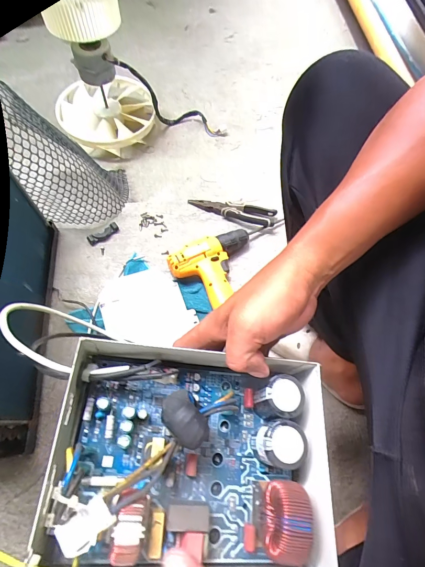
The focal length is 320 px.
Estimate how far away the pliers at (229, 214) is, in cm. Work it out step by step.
Edges: (188, 203), (279, 220)
Physical size across the view ≈ 21.2 cm
Apparent size = √((279 - 188)² + (220 - 203)²) = 93 px
Depth = focal length · physical size / apparent size = 320 · 21.2 / 93 = 72.9 cm
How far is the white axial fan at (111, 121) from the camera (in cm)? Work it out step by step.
Edges: (55, 115), (154, 115)
Physical size across the view ≈ 30.1 cm
Apparent size = 154 - 55 = 99 px
Depth = focal length · physical size / apparent size = 320 · 30.1 / 99 = 97.3 cm
